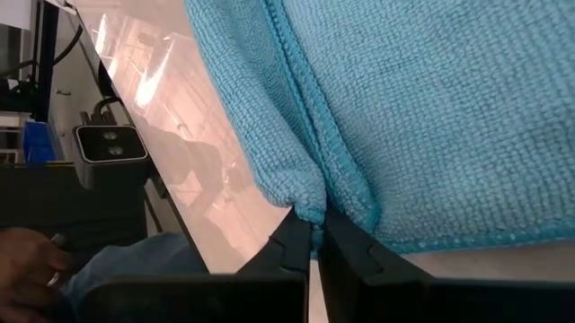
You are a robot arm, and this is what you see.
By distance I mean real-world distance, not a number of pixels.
Q1. How far is it from the point at (247, 74) over to the point at (125, 163)?
A1. 6 inches

Q2. Out of the point at (247, 74) and the point at (125, 163), which one is the farther away?
A2. the point at (125, 163)

Q3. Estimate how far from the lens the point at (467, 73) is.
A3. 4 inches

Q4. what is distance of the point at (316, 201) to the camera
A4. 4 inches

Q5. Check whether the distance from the camera to the point at (409, 240) is below 3 inches. Answer yes or no.
A5. no

Q6. What's the z-distance of the point at (314, 235) from the camera?
A6. 3 inches

Q7. What distance is the point at (218, 105) from the camera at?
A7. 7 inches

